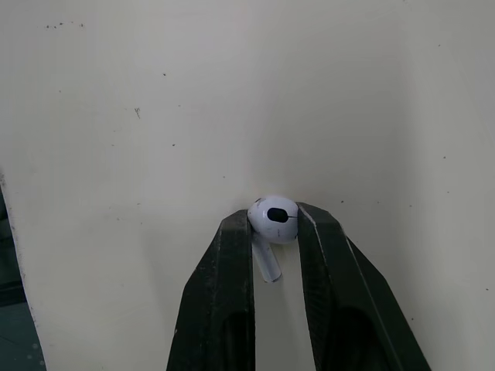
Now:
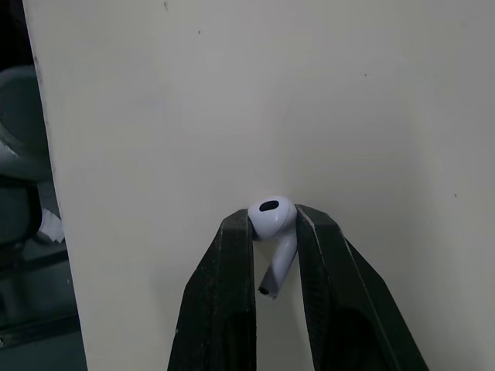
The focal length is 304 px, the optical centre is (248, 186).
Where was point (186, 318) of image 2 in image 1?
on the gripper
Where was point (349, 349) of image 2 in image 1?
on the gripper
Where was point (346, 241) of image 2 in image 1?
on the gripper
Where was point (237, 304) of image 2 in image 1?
on the gripper
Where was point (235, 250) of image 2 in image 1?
on the gripper
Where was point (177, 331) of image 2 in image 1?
on the gripper
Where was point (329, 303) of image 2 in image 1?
on the gripper
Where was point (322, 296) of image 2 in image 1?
on the gripper
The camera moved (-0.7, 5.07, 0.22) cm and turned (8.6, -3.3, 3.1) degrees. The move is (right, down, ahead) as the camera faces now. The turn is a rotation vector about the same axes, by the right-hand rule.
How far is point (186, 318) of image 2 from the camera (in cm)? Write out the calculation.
Same point in image 1: it moves with the camera, so can't triangulate
Depth by eye: about 6.0 cm
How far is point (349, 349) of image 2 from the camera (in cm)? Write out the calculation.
Same point in image 1: it moves with the camera, so can't triangulate
Depth by eye: about 6.2 cm
